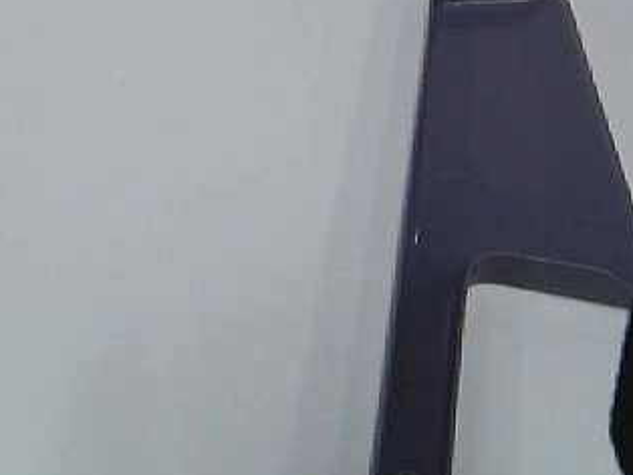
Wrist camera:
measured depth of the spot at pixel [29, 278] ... 0.411 m
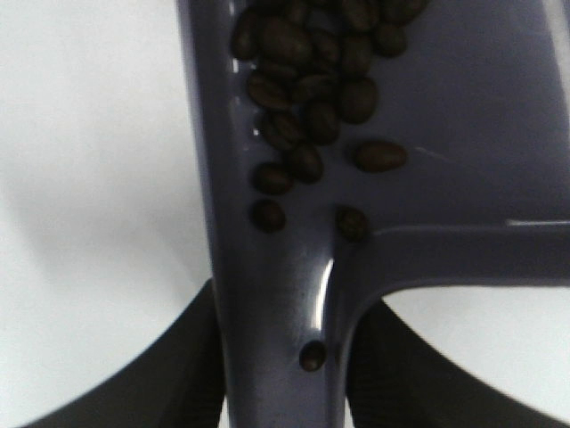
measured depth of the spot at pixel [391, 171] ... 0.116 m
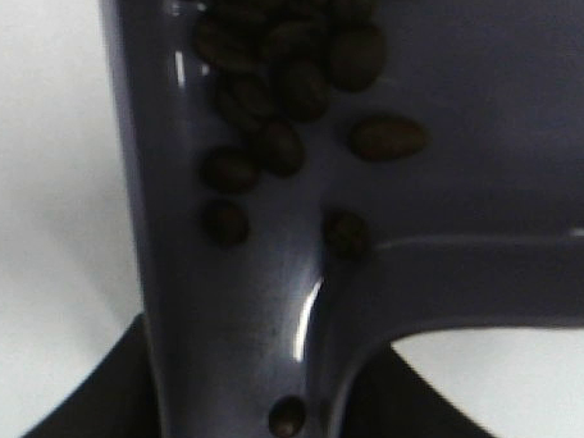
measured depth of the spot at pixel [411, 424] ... 0.083 m
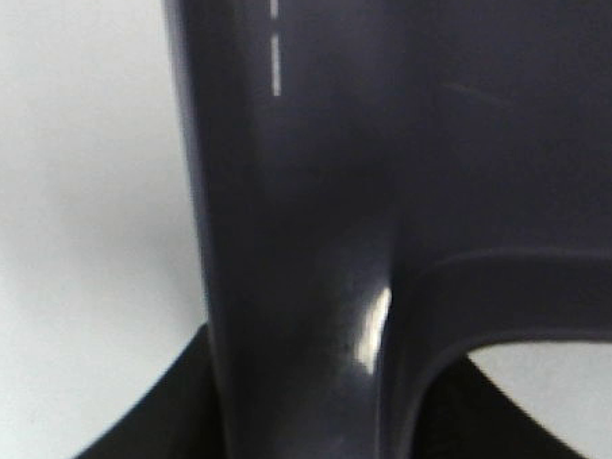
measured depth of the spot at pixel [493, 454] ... 0.078 m
